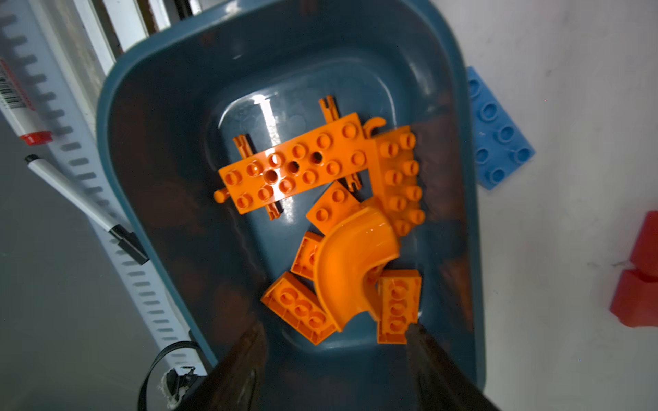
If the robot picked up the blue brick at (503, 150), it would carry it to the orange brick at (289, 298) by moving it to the left in the frame.
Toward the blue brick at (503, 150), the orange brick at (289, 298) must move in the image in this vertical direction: up.
